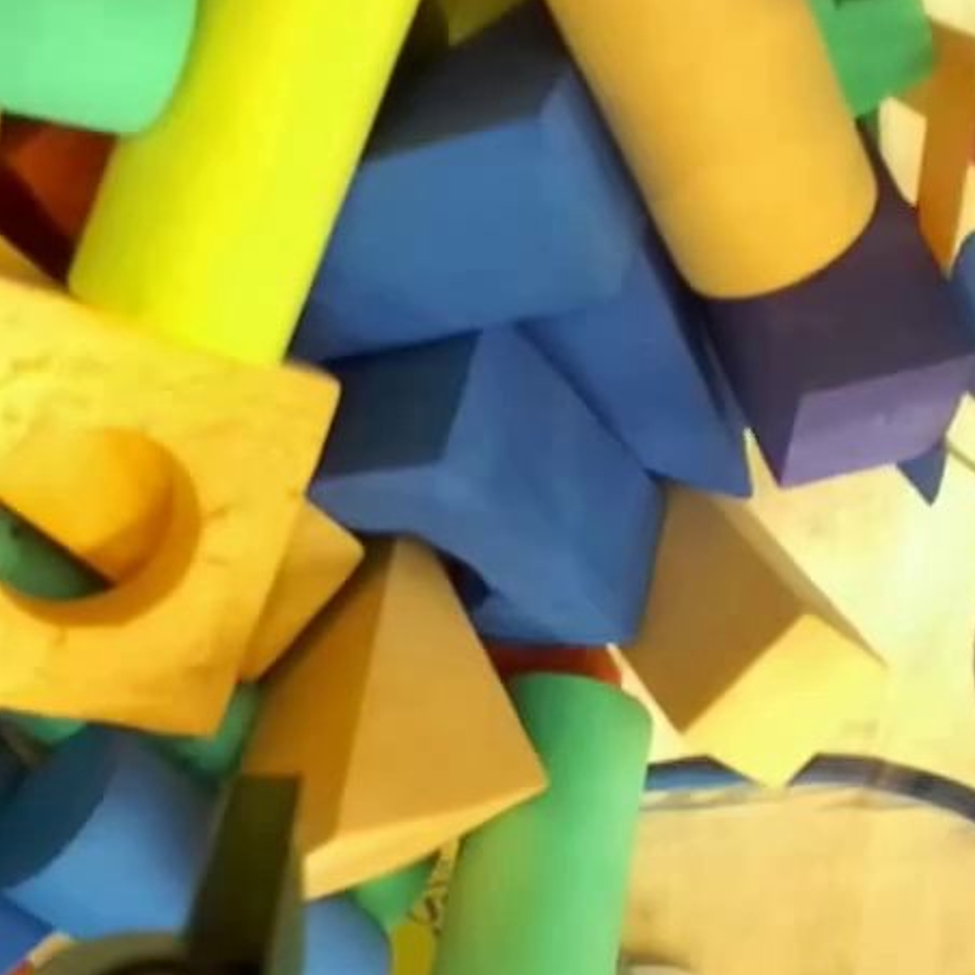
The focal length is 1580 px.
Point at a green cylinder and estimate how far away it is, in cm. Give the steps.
Location: (540, 885)
Edge pixels: (461, 848), (629, 876)
Size in pixels = √((629 − 461)² + (876 − 848)²) = 170 px
True size ≈ 3.6 cm
Distance from the camera = focal length × true size / size in pixels = 1580 × 3.6 / 170 = 33.5 cm
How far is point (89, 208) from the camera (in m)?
0.285
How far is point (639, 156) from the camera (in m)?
0.275
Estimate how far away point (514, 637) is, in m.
0.351
